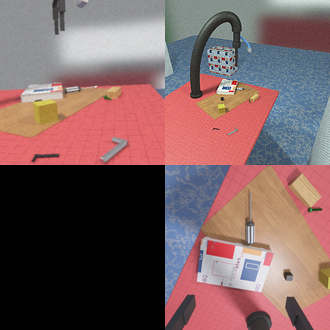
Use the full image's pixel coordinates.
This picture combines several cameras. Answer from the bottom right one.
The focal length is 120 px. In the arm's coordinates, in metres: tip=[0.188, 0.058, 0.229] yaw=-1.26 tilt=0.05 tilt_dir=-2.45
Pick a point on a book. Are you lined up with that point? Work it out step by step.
Book: pixel (233, 264)
Going straight down, the gripper lands at: (241, 240)
Offset right in the picture ≈ -0.021 m
Offset up in the picture ≈ -0.062 m
Picture right, in the arm's axes = (cos(yaw), sin(yaw)) = (cos(-1.26), sin(-1.26)) = (0.306, -0.952)
Picture up, in the arm's axes = (-sin(yaw), cos(yaw)) = (0.952, 0.306)
Move = offset right × picture right + offset up × picture up = -0.021 × (0.306, -0.952) + (-0.062) × (0.952, 0.306) = (-0.065, 0.001) m
Goal = tip + move = (0.188, 0.058) + (-0.065, 0.001) = (0.123, 0.059) m
Distance to move = √((-0.065)² + 0.001²) = 0.065 m
Lined up (within 0.02 m)? 0.065 ≥ 0.02, so no
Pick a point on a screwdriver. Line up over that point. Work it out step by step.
Screwdriver: pixel (250, 228)
Going straight down, the gripper lands at: (241, 240)
Offset right in the picture ≈ 0.023 m
Offset up in the picture ≈ 0.039 m
Picture right, in the arm's axes = (cos(yaw), sin(yaw)) = (cos(-1.26), sin(-1.26)) = (0.306, -0.952)
Picture up, in the arm's axes = (-sin(yaw), cos(yaw)) = (0.952, 0.306)
Move = offset right × picture right + offset up × picture up = 0.023 × (0.306, -0.952) + 0.039 × (0.952, 0.306) = (0.044, -0.010) m
Goal = tip + move = (0.188, 0.058) + (0.044, -0.010) = (0.232, 0.048) m
Distance to move = √(0.044² + (-0.010)²) = 0.045 m
Lined up before moving (within 0.02 m)? 0.045 ≥ 0.02, so no
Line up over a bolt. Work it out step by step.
Bolt: pixel (311, 209)
Going straight down, the gripper lands at: (241, 240)
Offset right in the picture ≈ 0.175 m
Offset up in the picture ≈ 0.087 m
Picture right, in the arm's axes = (cos(yaw), sin(yaw)) = (cos(-1.26), sin(-1.26)) = (0.306, -0.952)
Picture up, in the arm's axes = (-sin(yaw), cos(yaw)) = (0.952, 0.306)
Move = offset right × picture right + offset up × picture up = 0.175 × (0.306, -0.952) + 0.087 × (0.952, 0.306) = (0.136, -0.140) m
Goal = tip + move = (0.188, 0.058) + (0.136, -0.140) = (0.324, -0.082) m
Distance to move = √(0.136² + (-0.140)²) = 0.195 m
Lined up before moving (within 0.02 m)? 0.195 ≥ 0.02, so no
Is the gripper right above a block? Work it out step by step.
Block: pixel (288, 276)
Going straight down, the gripper lands at: (241, 240)
Offset right in the picture ≈ 0.142 m
Offset up in the picture ≈ -0.102 m
Picture right, in the arm's axes = (cos(yaw), sin(yaw)) = (cos(-1.26), sin(-1.26)) = (0.306, -0.952)
Picture up, in the arm's axes = (-sin(yaw), cos(yaw)) = (0.952, 0.306)
Move = offset right × picture right + offset up × picture up = 0.142 × (0.306, -0.952) + (-0.102) × (0.952, 0.306) = (-0.054, -0.166) m
Goal = tip + move = (0.188, 0.058) + (-0.054, -0.166) = (0.134, -0.108) m
Distance to move = √((-0.054)² + (-0.166)²) = 0.175 m
Lined up (within 0.02 m)? 0.175 ≥ 0.02, so no
